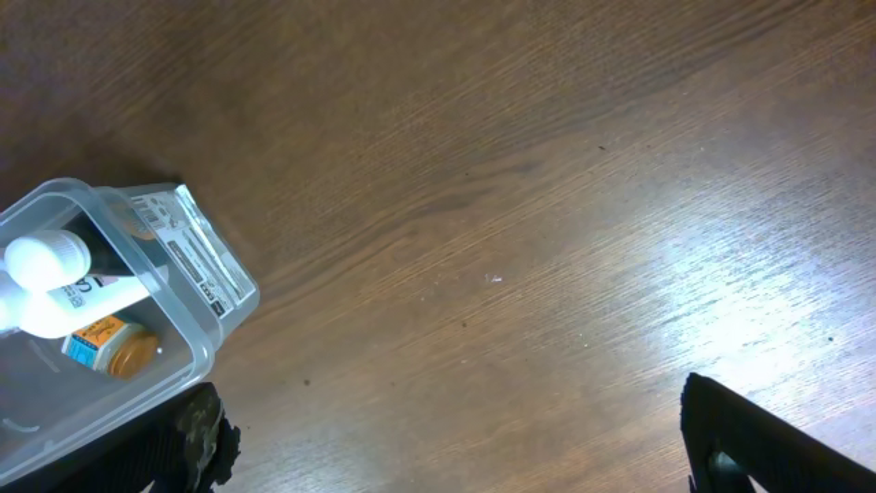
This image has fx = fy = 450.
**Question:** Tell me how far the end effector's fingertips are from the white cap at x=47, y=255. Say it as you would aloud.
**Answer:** twenty-four centimetres

